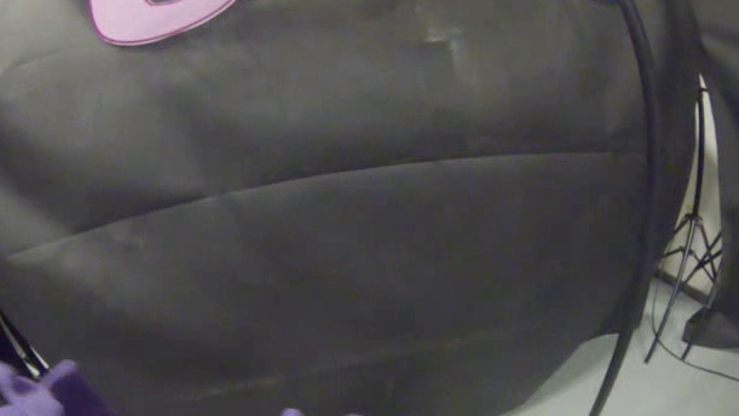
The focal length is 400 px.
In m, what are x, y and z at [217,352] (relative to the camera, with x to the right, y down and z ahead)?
(-0.256, 0.264, 0.566)

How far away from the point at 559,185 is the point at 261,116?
0.482 meters

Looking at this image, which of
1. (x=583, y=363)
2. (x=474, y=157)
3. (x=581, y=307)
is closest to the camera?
(x=474, y=157)

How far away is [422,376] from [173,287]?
1.695ft

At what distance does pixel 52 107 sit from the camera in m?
0.419

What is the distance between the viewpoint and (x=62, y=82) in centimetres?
41.9

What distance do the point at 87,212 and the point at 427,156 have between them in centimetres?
50.6

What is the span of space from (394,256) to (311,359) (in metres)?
0.255

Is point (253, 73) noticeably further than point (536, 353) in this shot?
No

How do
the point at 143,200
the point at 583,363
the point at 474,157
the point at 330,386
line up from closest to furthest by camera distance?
the point at 143,200 < the point at 474,157 < the point at 330,386 < the point at 583,363

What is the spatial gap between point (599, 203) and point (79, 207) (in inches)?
34.40

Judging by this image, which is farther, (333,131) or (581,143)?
(581,143)

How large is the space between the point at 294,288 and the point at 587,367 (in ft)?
3.497

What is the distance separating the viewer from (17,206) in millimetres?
405

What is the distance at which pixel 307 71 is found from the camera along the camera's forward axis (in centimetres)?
50.8

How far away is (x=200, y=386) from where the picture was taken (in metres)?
0.575

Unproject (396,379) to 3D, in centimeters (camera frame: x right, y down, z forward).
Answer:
(5.7, 37.5, 68.6)

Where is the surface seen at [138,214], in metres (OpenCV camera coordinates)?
(-0.328, -0.007, 0.490)

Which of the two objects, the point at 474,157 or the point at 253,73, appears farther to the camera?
the point at 474,157

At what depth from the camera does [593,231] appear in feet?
2.186

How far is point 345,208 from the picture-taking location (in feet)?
1.824

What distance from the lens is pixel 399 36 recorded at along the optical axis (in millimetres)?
518

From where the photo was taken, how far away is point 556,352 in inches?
32.13
